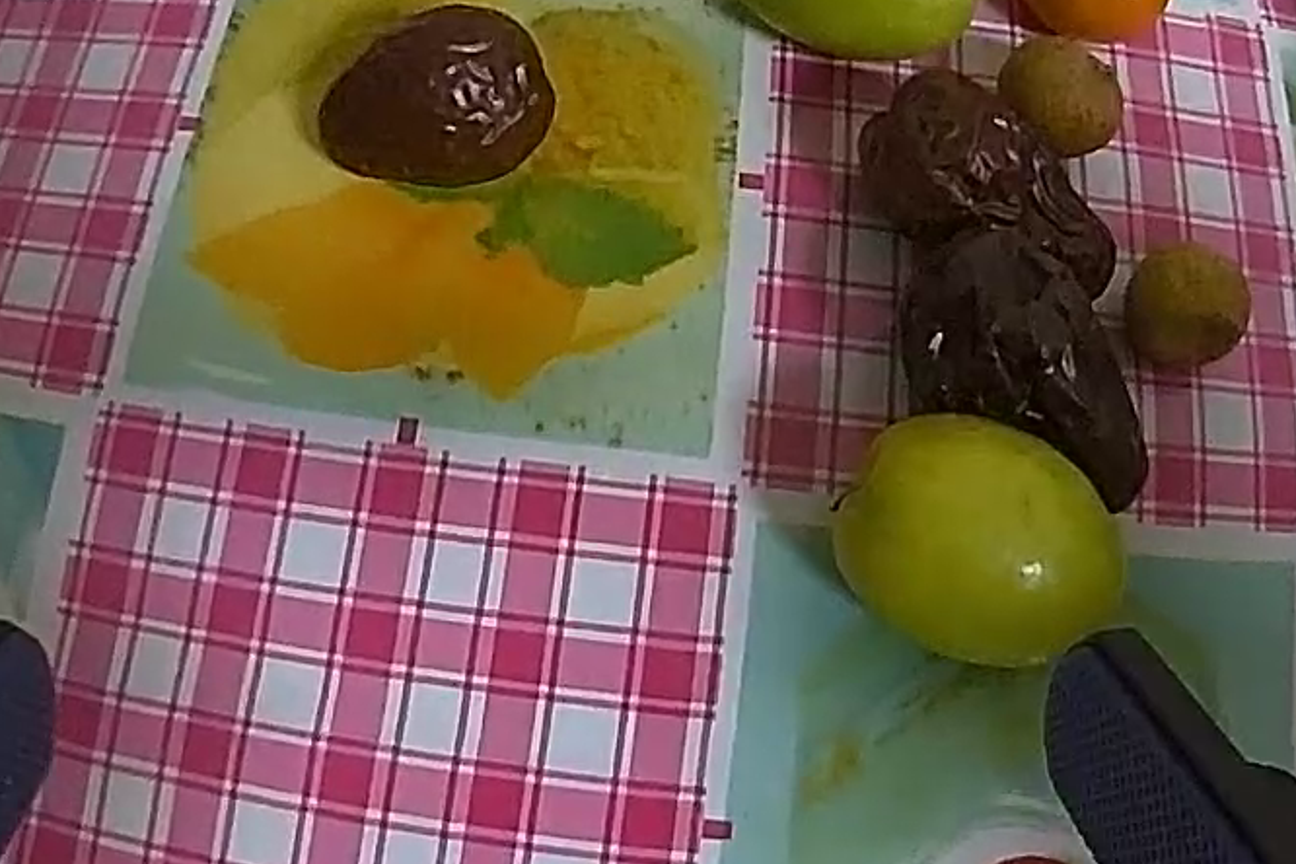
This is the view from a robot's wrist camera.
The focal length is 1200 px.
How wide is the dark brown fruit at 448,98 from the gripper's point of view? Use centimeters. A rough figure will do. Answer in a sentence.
A grasp on the dark brown fruit at 448,98 requires a jaw opening of about 4 cm.
